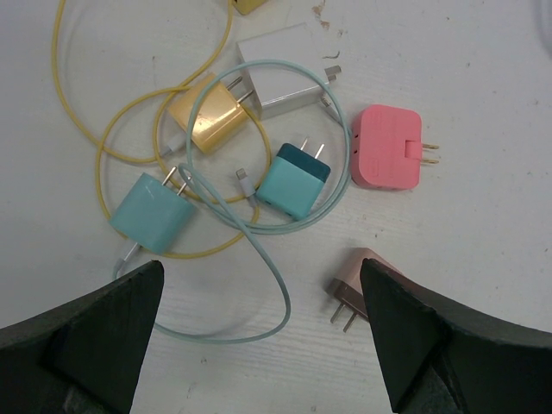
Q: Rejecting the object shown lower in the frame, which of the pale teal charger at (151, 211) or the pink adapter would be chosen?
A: The pink adapter.
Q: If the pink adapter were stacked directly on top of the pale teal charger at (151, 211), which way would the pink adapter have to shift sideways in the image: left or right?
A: Left.
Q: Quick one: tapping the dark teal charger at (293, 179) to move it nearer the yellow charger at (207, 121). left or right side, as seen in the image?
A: Right.
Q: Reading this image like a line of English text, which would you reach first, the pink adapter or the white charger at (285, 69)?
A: The white charger.
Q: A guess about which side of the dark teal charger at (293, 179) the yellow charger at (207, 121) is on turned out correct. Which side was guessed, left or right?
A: Left.
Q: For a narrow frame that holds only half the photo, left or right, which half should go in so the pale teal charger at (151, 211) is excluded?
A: Right.
